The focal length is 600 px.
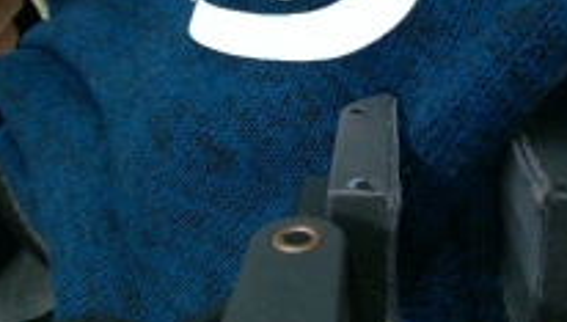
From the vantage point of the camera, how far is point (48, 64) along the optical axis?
0.685ft

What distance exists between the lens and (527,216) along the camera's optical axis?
77 mm

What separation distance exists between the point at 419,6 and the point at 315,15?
2.5cm

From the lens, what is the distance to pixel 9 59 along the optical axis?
21.3 cm

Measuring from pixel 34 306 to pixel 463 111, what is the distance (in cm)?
160.2

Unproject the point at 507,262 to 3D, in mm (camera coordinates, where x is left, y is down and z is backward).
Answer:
(-34, 15, -88)

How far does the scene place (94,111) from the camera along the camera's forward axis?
0.190m

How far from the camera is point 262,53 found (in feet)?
0.411

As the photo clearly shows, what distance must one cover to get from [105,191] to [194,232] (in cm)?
4.8

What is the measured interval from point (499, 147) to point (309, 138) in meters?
0.037

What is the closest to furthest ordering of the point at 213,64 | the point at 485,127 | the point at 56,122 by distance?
the point at 485,127
the point at 213,64
the point at 56,122

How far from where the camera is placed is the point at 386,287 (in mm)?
74

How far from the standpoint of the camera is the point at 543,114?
90 millimetres

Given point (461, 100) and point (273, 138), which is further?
point (273, 138)

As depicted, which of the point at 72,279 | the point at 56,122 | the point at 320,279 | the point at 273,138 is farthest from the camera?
the point at 56,122

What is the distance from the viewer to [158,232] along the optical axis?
6.02 inches

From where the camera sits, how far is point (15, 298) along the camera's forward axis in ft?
4.860

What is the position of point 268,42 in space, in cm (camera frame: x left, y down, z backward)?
(0.3, -2.5, -12.5)

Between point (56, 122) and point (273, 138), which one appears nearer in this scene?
point (273, 138)

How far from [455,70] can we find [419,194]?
0.020m

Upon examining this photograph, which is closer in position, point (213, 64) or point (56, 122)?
point (213, 64)

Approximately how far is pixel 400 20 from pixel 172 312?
0.082 m

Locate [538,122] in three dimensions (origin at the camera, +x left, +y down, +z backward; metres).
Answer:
(-0.039, -0.006, -0.088)
